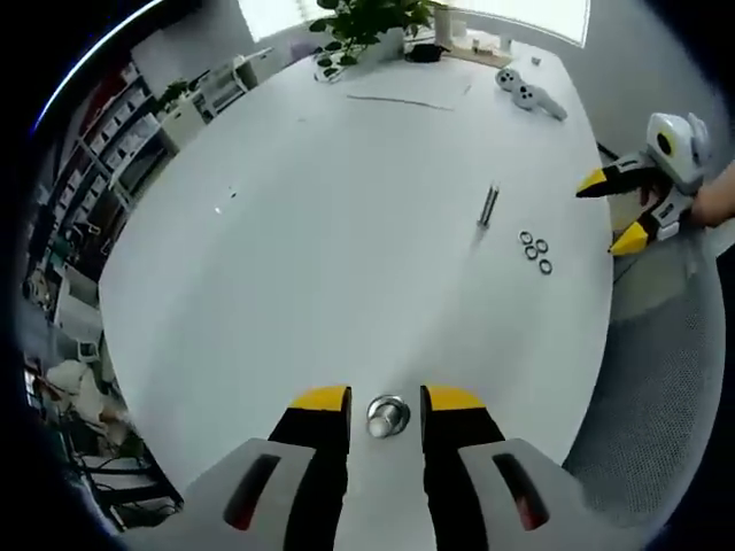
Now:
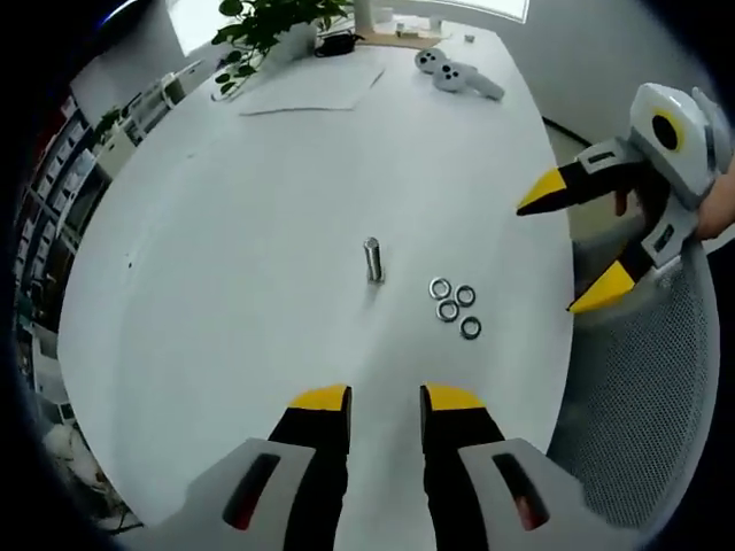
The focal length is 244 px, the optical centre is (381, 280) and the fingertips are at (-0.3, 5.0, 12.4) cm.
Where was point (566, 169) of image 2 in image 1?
[607, 169]
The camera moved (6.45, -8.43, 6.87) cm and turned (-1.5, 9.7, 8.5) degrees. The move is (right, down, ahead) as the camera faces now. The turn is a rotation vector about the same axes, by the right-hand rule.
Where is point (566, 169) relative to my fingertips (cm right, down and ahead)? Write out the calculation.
Match in image 1: (607, 169)
Lens distortion: too large to triangulate
Estimated depth ≈ 13.1 cm
Right of the camera ≈ 14.1 cm
Down from the camera ≈ -8.5 cm
From the fingertips = (right, down, depth) − fingertips = (14.1, -8.5, 13.1) − (-0.3, 5.0, 12.4) = (14.4, -13.5, 0.7) cm
Between the fingers? no
